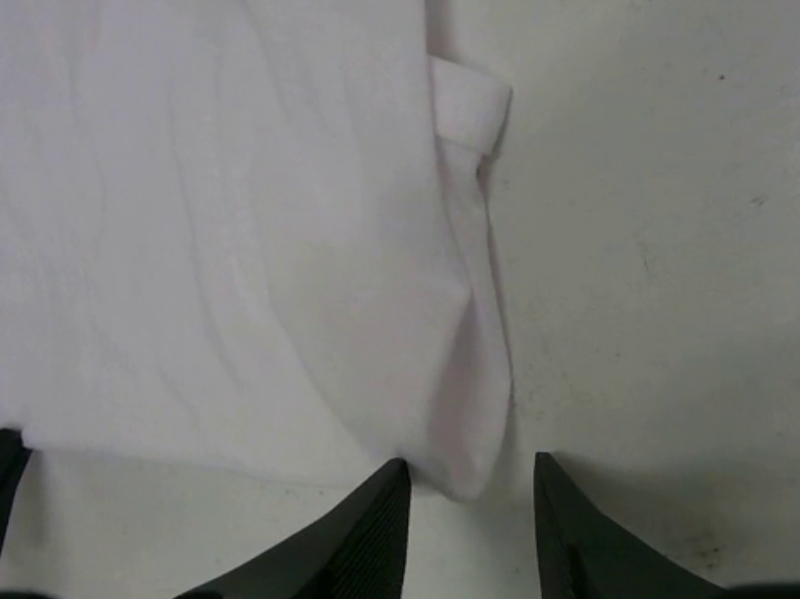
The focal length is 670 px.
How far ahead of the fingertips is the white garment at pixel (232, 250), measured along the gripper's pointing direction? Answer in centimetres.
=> 9.2 centimeters
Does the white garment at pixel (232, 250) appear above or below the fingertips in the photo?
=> above
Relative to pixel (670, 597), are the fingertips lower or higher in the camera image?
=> higher
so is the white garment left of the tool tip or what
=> yes
